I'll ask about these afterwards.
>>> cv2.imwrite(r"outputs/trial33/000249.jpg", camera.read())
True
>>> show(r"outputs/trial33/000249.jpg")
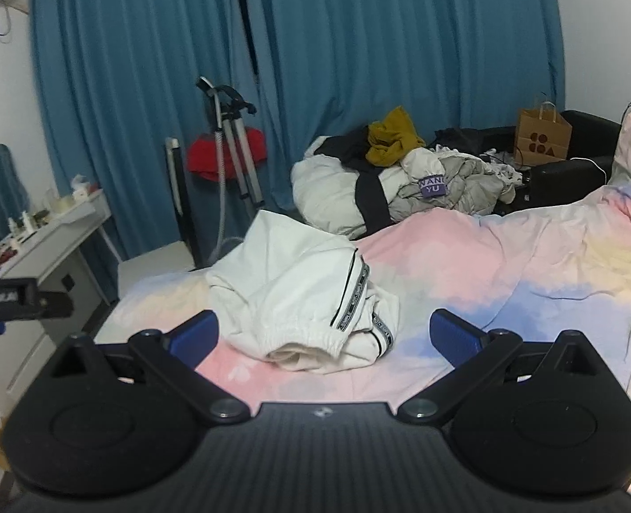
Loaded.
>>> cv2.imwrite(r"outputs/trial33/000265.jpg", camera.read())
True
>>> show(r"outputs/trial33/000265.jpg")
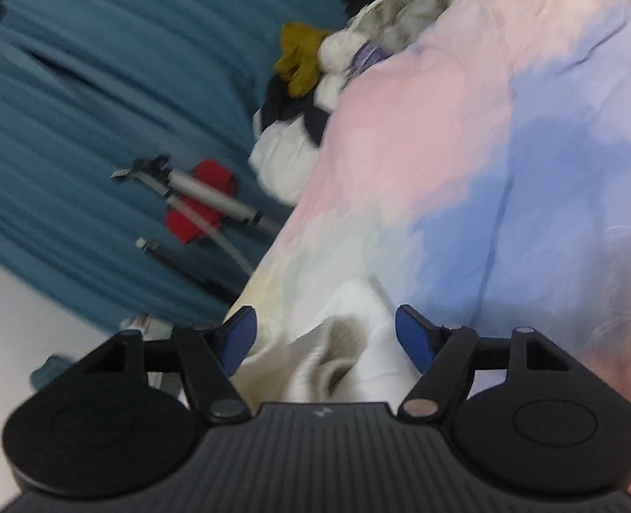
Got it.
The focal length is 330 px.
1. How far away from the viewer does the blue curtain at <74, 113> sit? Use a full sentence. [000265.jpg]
Along the camera's viewing axis, the blue curtain at <74, 113> is 1.20 m out.
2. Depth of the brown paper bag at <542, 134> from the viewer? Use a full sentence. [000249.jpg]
The distance from the camera to the brown paper bag at <542, 134> is 1.24 m.
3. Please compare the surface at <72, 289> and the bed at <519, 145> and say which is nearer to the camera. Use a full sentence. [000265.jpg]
Between the surface at <72, 289> and the bed at <519, 145>, the lens is nearest to the bed at <519, 145>.
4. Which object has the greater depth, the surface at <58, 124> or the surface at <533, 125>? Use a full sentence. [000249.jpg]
From the camera's viewpoint, the farther of the surface at <58, 124> and the surface at <533, 125> is the surface at <58, 124>.
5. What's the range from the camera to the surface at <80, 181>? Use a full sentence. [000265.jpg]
The surface at <80, 181> appears at a camera distance of 1.40 m.
